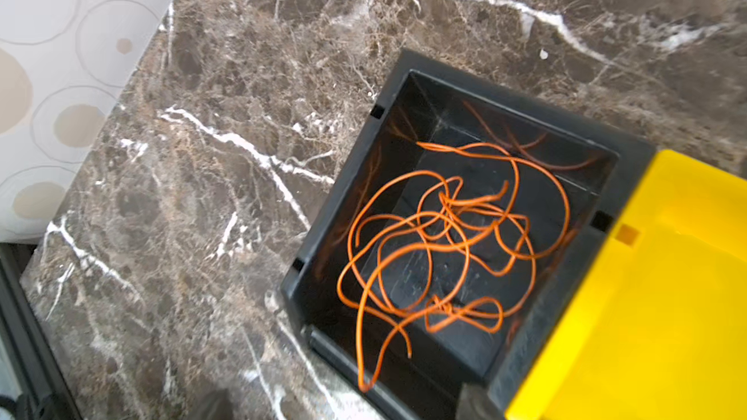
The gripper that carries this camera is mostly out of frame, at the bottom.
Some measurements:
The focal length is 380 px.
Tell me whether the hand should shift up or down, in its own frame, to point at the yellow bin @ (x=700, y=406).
You'd move down.

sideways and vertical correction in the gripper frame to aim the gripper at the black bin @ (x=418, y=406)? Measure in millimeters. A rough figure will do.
Move the gripper 43 millimeters right and 110 millimeters down.

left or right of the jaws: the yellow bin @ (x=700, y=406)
Right, as far as I can tell.

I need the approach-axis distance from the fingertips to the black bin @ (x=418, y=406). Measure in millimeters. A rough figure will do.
78 millimeters in the pointing direction.

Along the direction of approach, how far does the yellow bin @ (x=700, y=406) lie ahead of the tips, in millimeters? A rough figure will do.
The yellow bin @ (x=700, y=406): 60 millimeters.

